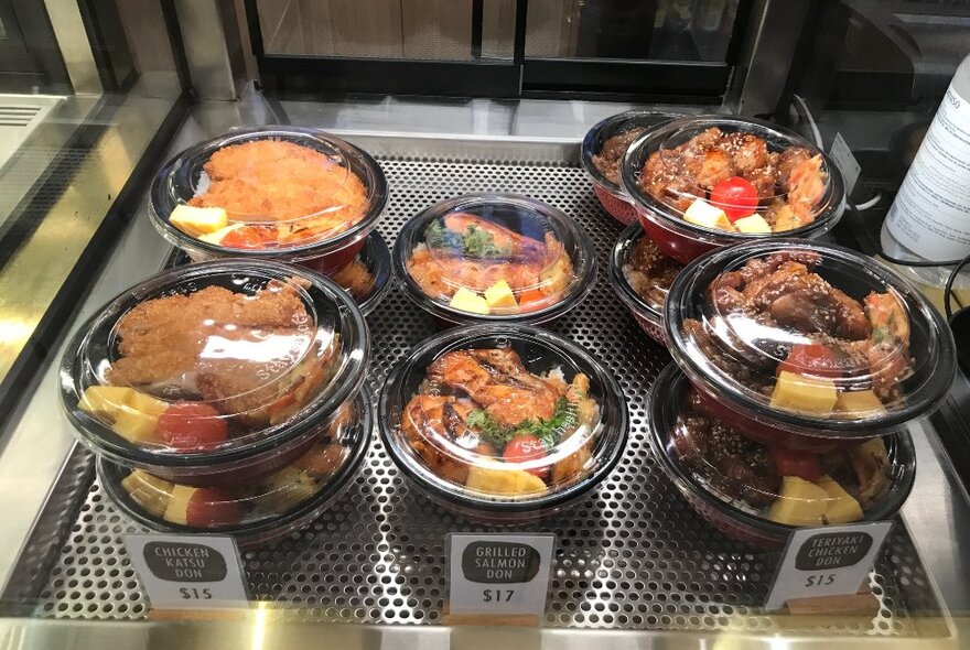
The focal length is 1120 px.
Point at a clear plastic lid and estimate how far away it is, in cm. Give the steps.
Location: (213, 363)
Endpoints: (63, 398), (365, 327)
Apparent span = √((365 - 63)² + (398 - 327)²) = 310 px
True span ≈ 17.5 cm
Distance from the camera = focal length × true span / apparent span = 1120 × 17.5 / 310 = 63.2 cm
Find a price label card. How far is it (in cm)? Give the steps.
Location: (827, 561)
Endpoints: (765, 603), (892, 527)
Apparent span = √((892 - 765)² + (603 - 527)²) = 148 px
True span ≈ 8.1 cm
Distance from the camera = focal length × true span / apparent span = 1120 × 8.1 / 148 = 61.3 cm
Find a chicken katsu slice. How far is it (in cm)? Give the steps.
Location: (196, 328)
Endpoints: (108, 370), (302, 302)
Apparent span = √((302 - 108)² + (370 - 302)²) = 206 px
True span ≈ 12.0 cm
Distance from the camera = focal length × true span / apparent span = 1120 × 12.0 / 206 = 65.2 cm
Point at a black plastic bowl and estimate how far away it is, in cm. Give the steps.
Location: (251, 444)
Endpoints: (62, 404), (368, 345)
Apparent span = √((368 - 62)² + (404 - 345)²) = 312 px
True span ≈ 17.5 cm
Distance from the camera = focal length × true span / apparent span = 1120 × 17.5 / 312 = 62.8 cm
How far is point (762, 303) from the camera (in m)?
0.67
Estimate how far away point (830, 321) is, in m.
0.66
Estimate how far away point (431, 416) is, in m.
0.68
